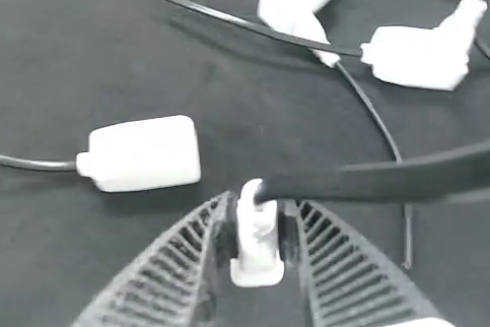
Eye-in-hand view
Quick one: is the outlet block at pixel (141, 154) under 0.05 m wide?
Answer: Yes
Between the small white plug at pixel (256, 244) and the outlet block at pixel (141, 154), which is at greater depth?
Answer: the outlet block
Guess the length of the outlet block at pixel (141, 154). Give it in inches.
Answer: Approximately 2.2 in.
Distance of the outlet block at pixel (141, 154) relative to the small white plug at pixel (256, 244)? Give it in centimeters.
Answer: It's about 10.9 cm.
